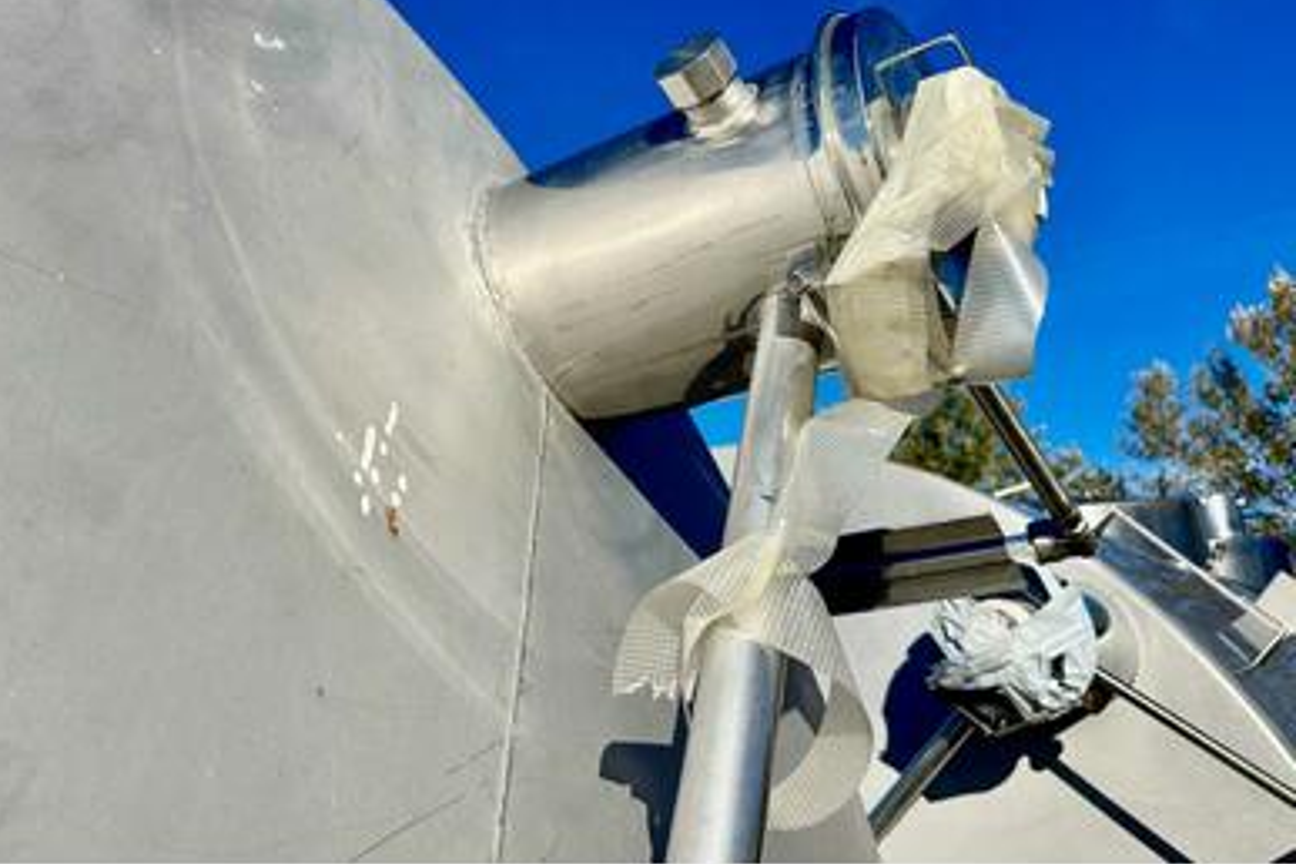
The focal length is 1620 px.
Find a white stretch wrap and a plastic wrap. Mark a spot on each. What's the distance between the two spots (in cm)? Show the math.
White stretch wrap: pixel (778, 604), depth ≈ 117.2 cm
Plastic wrap: pixel (936, 216), depth ≈ 138.8 cm
Offset in the image plane ≈ 33.7 cm
Depth offset = 138.8 - 117.2 = 21.6 cm
Total distance = sqrt(offset in the image plane^2 + depth offset^2) = sqrt(33.7^2 + 21.6^2) = 40.0 cm
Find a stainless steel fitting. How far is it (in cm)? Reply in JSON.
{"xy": [694, 216], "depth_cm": 163.5}
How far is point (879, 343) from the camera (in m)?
1.370
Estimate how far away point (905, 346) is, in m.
1.363
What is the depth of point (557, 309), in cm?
168.6
